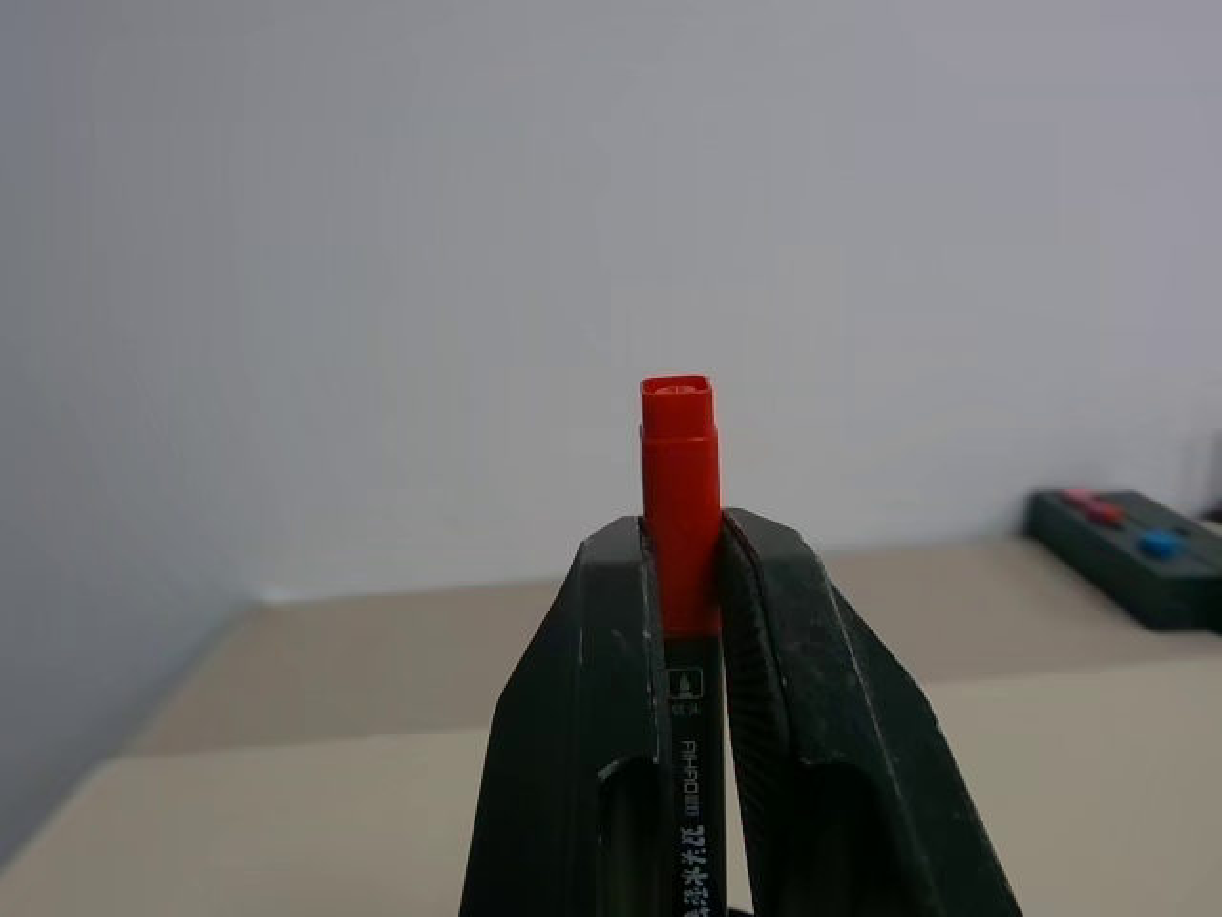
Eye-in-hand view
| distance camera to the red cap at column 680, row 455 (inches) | 3.7 |
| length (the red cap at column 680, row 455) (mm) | 33 |
